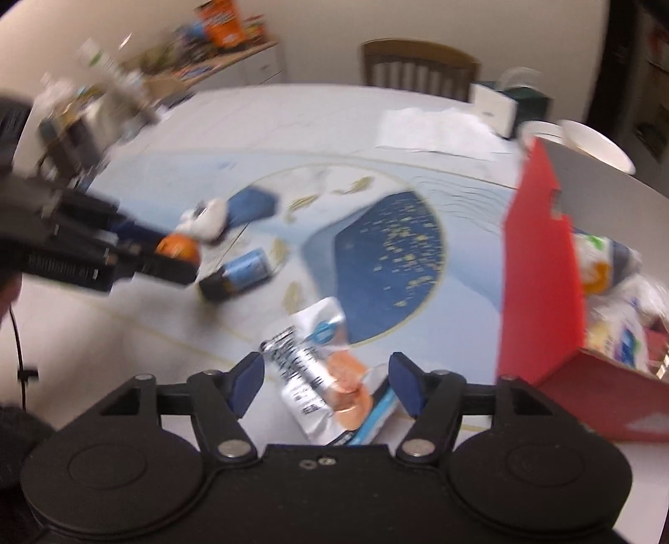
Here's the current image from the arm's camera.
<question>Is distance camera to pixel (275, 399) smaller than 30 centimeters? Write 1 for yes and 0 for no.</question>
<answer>1</answer>
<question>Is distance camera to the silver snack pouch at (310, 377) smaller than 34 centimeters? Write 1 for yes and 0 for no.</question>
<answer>1</answer>
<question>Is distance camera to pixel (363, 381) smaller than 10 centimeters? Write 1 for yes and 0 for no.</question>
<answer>0</answer>
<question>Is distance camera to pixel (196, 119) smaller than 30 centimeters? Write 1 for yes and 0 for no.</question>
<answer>0</answer>
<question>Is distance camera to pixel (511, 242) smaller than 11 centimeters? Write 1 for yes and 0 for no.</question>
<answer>0</answer>
